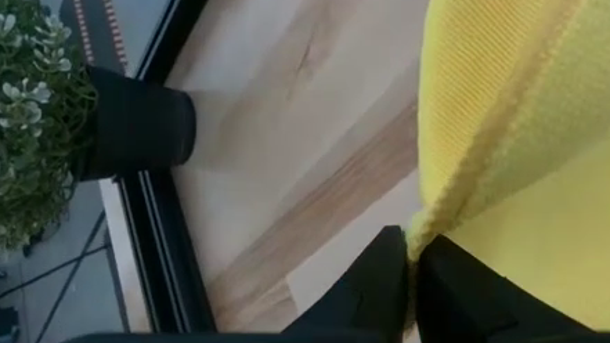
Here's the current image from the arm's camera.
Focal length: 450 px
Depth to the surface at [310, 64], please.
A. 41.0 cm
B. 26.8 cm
B
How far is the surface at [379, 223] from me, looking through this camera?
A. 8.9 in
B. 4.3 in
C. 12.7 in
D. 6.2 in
A
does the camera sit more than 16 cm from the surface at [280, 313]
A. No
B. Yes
B
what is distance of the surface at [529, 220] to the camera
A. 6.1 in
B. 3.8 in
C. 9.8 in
A
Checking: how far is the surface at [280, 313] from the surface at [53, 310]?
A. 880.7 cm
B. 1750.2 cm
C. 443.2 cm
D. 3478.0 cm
C
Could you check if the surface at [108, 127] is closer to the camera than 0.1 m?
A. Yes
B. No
B
